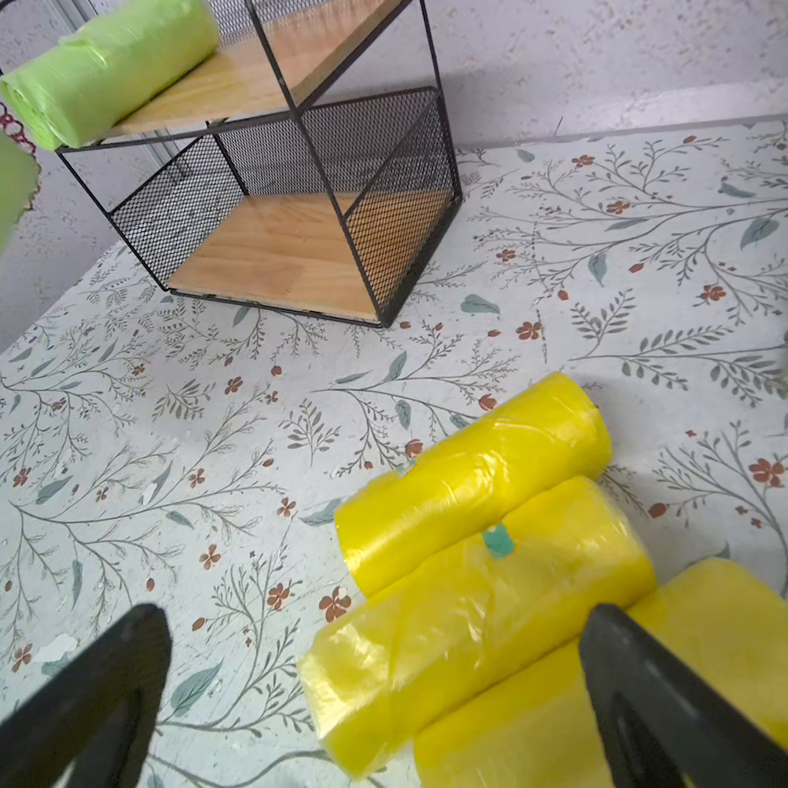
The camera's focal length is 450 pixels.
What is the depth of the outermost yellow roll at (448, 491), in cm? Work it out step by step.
Physical size ~ 13.5 cm
Opposite edges: (341, 549), (599, 411)
Apparent size = sqrt((599 - 341)**2 + (549 - 411)**2) = 293 px
Depth = focal length * physical size / apparent size = 450 * 13.5 / 293 = 20.7 cm
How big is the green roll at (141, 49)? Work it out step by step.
Physical size ~ 17.2 cm
Opposite edges: (24, 123), (207, 8)
Apparent size = sqrt((207 - 24)**2 + (123 - 8)**2) = 216 px
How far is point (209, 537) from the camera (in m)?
0.298
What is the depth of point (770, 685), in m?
0.138
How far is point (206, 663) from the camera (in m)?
0.248
